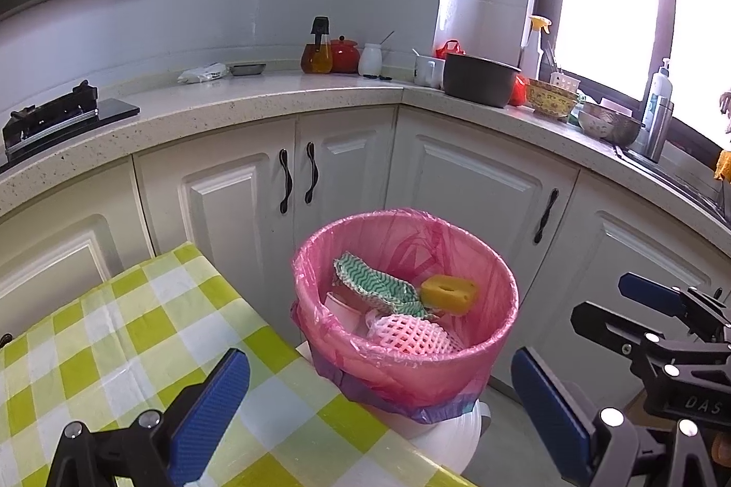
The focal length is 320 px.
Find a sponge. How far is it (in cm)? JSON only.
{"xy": [440, 292], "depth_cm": 37.7}
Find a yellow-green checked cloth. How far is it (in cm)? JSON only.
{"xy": [305, 476], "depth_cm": 20.8}
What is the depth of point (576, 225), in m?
0.566
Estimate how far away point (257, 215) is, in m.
0.554
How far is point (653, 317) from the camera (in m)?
0.501
